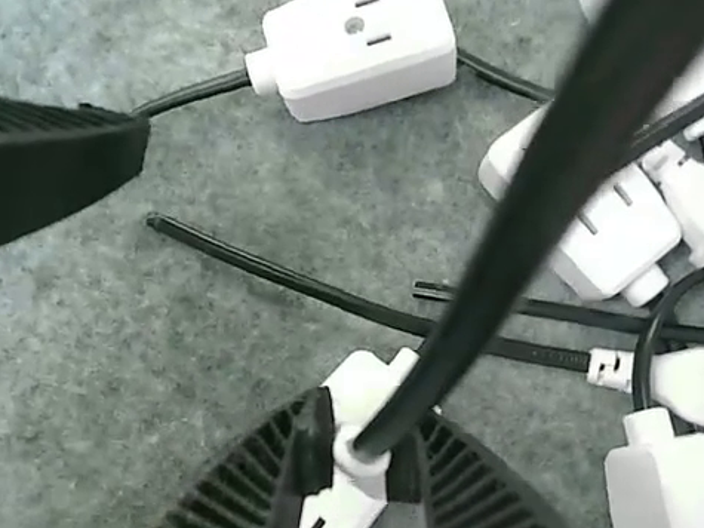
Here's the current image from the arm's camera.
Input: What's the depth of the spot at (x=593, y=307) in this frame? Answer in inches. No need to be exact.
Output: 7 in
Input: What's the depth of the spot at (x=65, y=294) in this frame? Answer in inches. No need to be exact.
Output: 7 in
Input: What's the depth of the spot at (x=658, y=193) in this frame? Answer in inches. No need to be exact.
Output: 7 in
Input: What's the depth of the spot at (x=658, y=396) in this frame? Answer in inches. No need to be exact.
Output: 6 in
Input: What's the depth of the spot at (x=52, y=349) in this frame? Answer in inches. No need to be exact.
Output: 7 in
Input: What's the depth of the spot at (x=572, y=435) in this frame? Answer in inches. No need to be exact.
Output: 7 in
